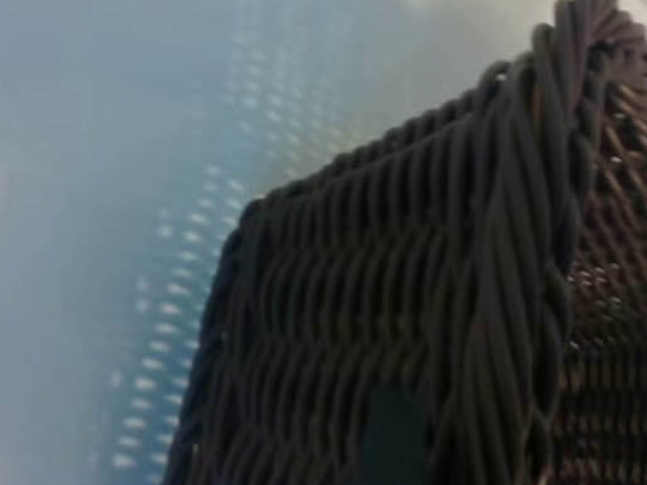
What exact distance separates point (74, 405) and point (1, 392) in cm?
2.3

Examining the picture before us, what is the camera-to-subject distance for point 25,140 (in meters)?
0.194

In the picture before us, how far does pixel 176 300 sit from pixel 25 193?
2.47 inches

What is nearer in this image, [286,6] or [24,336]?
[24,336]

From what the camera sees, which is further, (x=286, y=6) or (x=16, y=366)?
(x=286, y=6)

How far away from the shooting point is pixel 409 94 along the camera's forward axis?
30.9cm

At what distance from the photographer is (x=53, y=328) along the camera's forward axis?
20.5 cm

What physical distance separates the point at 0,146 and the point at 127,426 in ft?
0.327

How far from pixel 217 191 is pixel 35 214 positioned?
0.216 ft

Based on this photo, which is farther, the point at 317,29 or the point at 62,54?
the point at 317,29

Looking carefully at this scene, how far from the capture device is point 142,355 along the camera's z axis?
223 mm

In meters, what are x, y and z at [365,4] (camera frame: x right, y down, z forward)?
(0.019, -0.105, 0.282)

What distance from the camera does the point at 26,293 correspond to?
199mm

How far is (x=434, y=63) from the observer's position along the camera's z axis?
0.318 metres

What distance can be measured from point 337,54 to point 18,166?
0.140m

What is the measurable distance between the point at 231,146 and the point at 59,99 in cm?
6.6

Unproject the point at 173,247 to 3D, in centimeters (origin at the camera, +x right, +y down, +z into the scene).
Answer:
(-5.4, 0.2, 23.2)

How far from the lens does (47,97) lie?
0.645ft

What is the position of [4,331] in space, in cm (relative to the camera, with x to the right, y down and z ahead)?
(-9.5, 2.7, 19.5)

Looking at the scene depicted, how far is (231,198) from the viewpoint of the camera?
0.245m

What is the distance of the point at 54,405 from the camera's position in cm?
20.5
